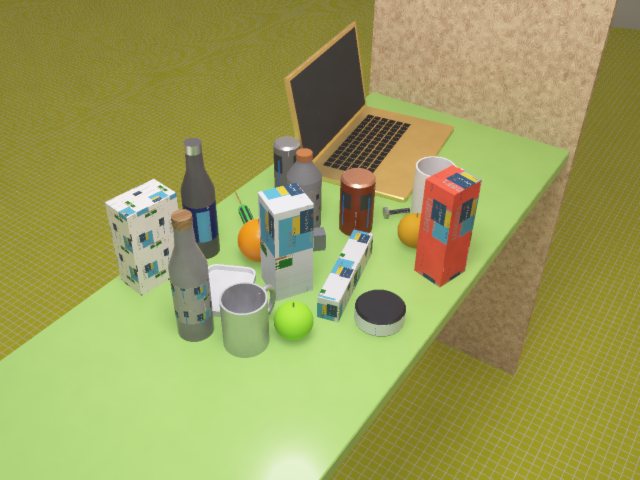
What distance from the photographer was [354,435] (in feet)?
3.289

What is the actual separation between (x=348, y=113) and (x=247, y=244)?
564mm

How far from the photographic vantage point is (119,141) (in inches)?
124.21

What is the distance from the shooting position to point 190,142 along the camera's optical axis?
3.892 ft

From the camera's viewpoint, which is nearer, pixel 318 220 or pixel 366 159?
pixel 318 220

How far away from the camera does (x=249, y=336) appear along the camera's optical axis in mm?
1086

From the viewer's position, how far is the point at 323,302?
3.814ft

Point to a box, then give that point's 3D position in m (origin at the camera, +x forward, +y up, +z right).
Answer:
(143, 234), at (1.162, 0.009, -0.291)

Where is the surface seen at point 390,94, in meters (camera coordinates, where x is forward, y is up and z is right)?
(1.838, 0.380, 0.184)

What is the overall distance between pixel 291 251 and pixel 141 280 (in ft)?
0.873

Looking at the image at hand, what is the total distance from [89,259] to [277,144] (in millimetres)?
1366

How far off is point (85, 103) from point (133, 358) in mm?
2623

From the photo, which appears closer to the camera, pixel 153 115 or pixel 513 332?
pixel 513 332

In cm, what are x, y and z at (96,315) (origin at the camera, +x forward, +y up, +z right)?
(118.4, -12.7, -37.6)

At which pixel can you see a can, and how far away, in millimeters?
(380,312), 1150 millimeters

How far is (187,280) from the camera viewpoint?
1.059 metres

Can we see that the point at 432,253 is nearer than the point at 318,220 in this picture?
Yes

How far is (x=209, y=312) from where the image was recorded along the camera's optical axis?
1.123 m

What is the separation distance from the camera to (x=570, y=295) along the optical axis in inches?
93.99
